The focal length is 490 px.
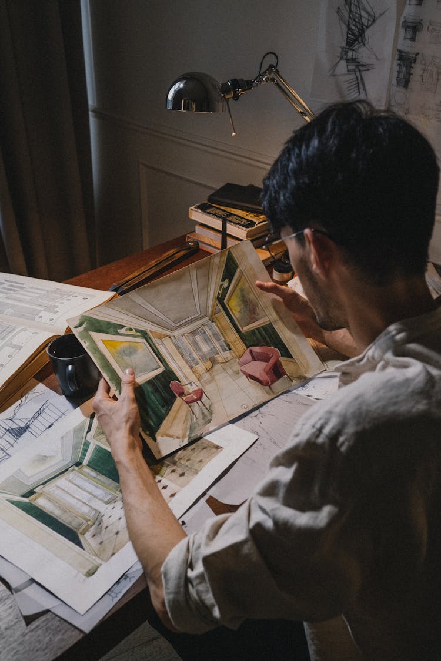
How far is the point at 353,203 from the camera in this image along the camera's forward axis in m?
0.58

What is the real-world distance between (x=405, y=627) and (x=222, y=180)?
4.97 feet

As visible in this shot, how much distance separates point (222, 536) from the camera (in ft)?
1.75

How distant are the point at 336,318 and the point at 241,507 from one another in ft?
0.99

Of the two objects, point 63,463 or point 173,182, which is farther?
point 173,182

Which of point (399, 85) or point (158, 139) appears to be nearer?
point (399, 85)

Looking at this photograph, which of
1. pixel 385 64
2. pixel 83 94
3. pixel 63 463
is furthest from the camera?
pixel 83 94

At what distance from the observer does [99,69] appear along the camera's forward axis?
2.04 metres

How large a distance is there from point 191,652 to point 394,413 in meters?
0.54

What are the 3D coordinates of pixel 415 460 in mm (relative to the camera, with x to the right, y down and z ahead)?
(192, 129, 478)

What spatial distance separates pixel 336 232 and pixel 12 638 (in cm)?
59

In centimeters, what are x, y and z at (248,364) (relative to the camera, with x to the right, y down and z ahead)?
(5, 6, 90)

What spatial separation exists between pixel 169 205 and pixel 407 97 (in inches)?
42.5

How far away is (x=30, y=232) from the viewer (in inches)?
76.1

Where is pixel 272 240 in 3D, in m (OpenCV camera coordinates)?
(0.14, -0.25, 1.34)

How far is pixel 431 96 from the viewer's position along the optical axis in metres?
1.20

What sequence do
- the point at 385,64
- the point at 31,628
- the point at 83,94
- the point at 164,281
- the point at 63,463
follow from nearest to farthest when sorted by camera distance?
1. the point at 31,628
2. the point at 63,463
3. the point at 164,281
4. the point at 385,64
5. the point at 83,94

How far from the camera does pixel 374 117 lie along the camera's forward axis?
0.59 metres

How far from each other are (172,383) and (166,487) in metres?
0.19

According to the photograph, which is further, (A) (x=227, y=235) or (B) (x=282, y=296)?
(A) (x=227, y=235)

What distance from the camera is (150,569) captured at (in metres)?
0.58

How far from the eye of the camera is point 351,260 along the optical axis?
0.60 m

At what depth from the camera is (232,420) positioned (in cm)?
83
